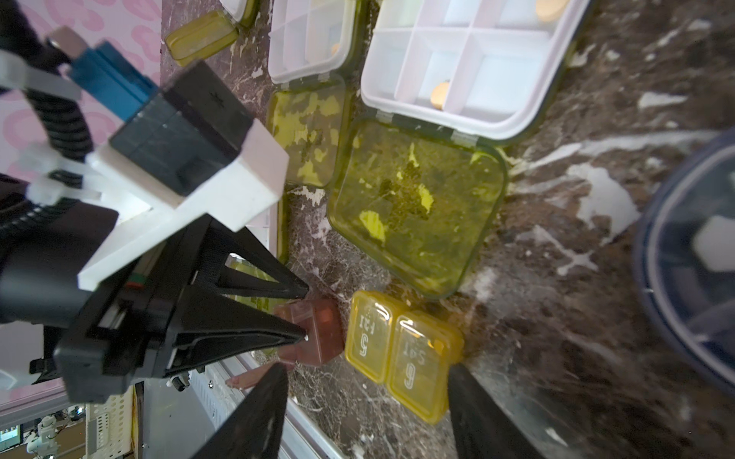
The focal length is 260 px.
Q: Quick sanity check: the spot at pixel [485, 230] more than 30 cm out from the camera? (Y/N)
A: N
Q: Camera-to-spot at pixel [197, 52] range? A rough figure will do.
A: 25 cm
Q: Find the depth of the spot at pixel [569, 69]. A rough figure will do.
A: 10 cm
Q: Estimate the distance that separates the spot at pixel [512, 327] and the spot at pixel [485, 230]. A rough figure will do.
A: 4 cm
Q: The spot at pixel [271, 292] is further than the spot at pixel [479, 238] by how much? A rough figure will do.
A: 7 cm
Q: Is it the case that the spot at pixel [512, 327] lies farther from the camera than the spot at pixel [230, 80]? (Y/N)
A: N
